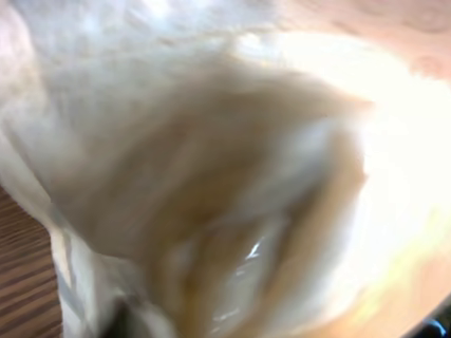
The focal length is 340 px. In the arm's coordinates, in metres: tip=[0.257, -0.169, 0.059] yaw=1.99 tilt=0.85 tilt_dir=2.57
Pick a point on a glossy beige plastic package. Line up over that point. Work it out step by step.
Glossy beige plastic package: pixel (266, 183)
Going straight down, the gripper lands at: (70, 265)
Gap right in the picture ≈ 0.083 m
Gap up in the picture ≈ 0.036 m
Picture right, in the arm's axes = (cos(yaw), sin(yaw)) = (cos(1.99), sin(1.99)) = (-0.407, 0.913)
Picture up, in the arm's axes = (-sin(yaw), cos(yaw)) = (-0.913, -0.407)
Move = gap right × picture right + gap up × picture up = 0.083 × (-0.407, 0.913) + 0.036 × (-0.913, -0.407) = (-0.067, 0.061) m
Goal = tip + move = (0.257, -0.169) + (-0.067, 0.061) = (0.190, -0.108) m
Length of the move = √((-0.067)² + 0.061²) = 0.091 m
Lined up before moving (within 0.02 m)? 0.091 ≥ 0.02, so no
